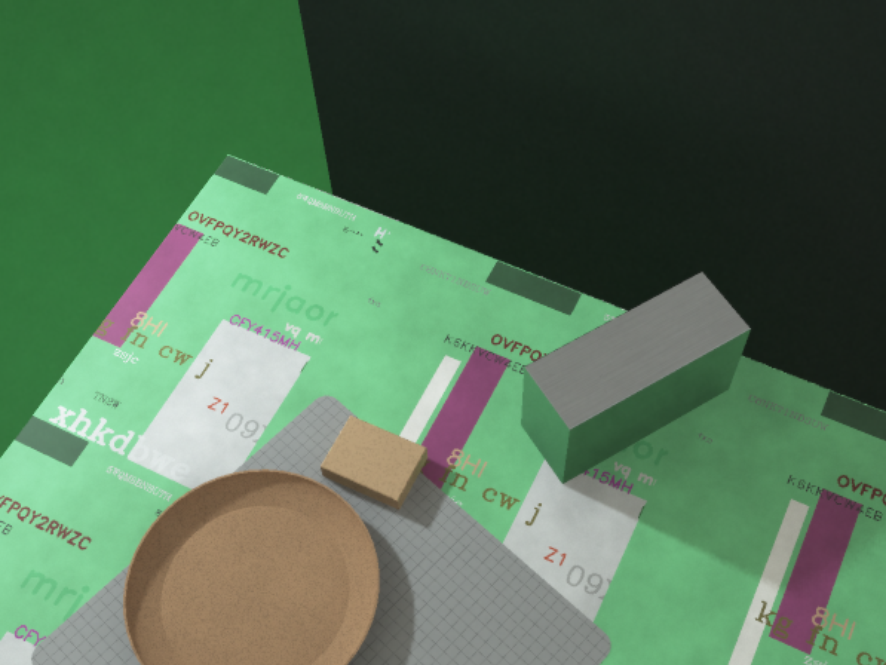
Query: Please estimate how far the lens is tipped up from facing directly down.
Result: 31 deg
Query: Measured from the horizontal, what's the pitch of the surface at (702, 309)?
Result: 0 deg
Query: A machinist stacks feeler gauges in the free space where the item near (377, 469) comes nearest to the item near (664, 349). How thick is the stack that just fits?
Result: 0.08 m
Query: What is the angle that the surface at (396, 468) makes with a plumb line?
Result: 90 deg
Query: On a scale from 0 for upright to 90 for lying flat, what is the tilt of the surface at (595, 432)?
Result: 0 deg
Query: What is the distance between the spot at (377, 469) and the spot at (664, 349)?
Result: 0.24 m
